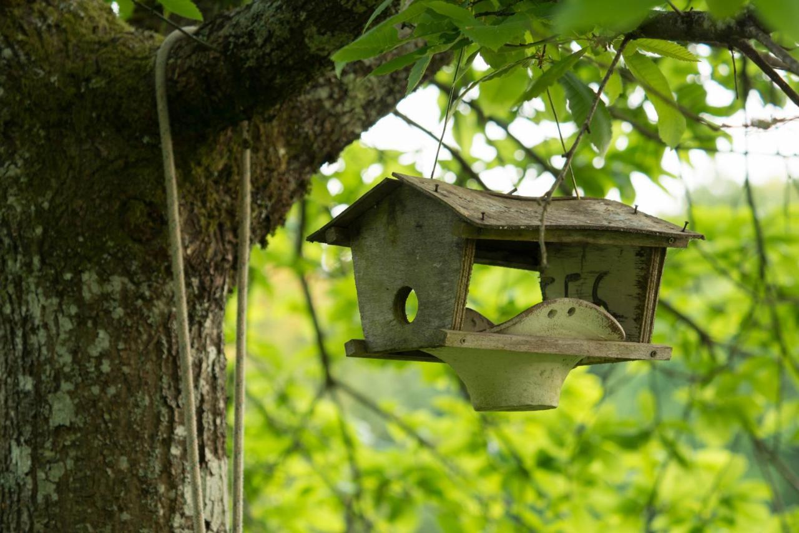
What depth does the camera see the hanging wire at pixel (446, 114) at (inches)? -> About 38.1 in.
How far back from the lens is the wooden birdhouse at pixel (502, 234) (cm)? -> It's roughly 96.0 cm from the lens.
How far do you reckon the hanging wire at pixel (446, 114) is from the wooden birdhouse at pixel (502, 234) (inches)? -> The distance is about 4.2 in.
